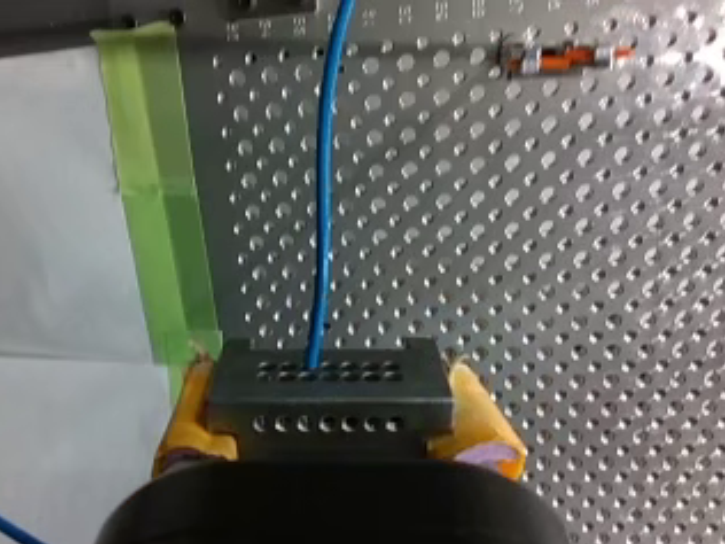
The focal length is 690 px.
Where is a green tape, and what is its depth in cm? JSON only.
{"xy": [141, 51], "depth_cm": 41.4}
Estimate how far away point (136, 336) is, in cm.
47.8
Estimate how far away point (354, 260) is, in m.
0.438
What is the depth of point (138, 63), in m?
0.416
